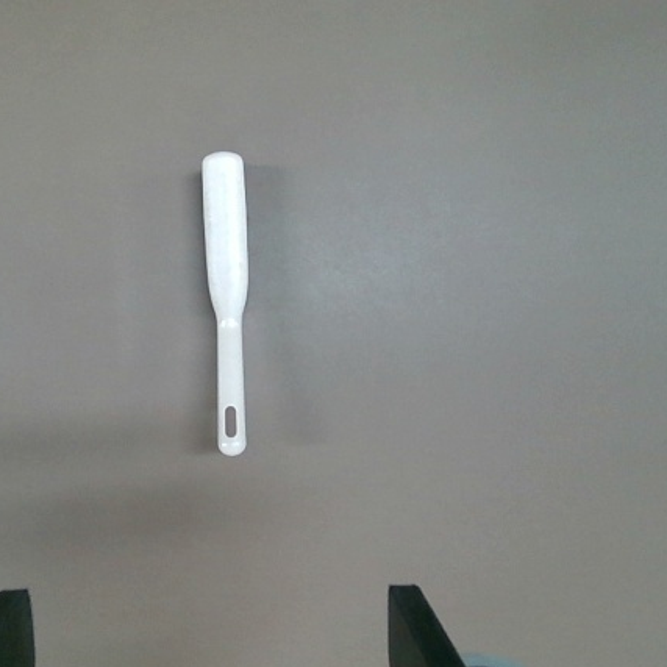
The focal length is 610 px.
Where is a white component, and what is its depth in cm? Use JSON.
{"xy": [224, 196], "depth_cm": 54.9}
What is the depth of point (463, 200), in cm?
59.8
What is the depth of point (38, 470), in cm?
62.2
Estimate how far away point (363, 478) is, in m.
0.62
